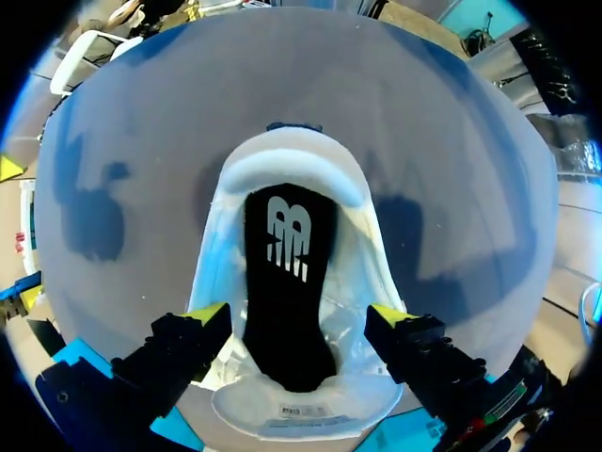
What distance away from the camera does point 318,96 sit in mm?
157

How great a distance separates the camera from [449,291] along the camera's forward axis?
0.610ft

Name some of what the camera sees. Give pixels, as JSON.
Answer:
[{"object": "shoe", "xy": [356, 247]}]

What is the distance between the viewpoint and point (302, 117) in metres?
0.160

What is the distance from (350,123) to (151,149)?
0.687ft

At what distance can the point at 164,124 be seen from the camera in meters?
0.157

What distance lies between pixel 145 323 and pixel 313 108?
330mm

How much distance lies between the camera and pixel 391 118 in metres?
0.160

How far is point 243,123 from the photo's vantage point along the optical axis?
0.526ft

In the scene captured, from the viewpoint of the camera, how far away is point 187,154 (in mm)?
163

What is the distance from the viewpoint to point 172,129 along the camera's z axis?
158 millimetres

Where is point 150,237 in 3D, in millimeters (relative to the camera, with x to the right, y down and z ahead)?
(-162, 8, 174)

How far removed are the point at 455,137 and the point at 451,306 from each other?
0.210 meters

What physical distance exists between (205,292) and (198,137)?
0.150 metres

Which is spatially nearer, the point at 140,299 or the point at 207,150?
the point at 207,150

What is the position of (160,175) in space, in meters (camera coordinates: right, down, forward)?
(-0.145, -0.057, 0.165)

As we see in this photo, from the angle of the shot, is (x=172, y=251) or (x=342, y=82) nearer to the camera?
(x=342, y=82)
